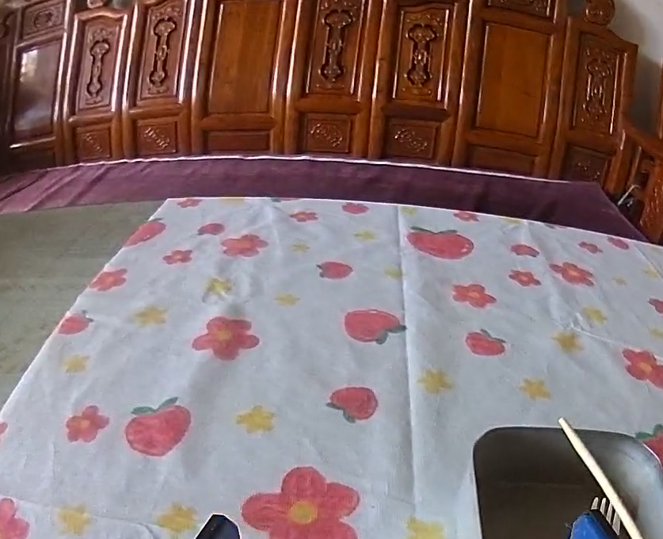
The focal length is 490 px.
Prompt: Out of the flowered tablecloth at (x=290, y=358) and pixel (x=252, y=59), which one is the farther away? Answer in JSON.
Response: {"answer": "pixel (x=252, y=59)"}

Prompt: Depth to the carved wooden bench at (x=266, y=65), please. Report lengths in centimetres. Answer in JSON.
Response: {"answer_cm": 124.2}

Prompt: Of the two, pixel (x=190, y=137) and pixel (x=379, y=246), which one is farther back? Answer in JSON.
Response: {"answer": "pixel (x=190, y=137)"}

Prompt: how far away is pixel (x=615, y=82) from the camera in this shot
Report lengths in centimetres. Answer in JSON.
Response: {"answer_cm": 113.6}

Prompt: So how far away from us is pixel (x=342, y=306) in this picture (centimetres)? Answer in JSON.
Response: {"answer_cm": 45.0}

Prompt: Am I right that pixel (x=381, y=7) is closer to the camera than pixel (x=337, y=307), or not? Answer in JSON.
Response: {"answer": false}

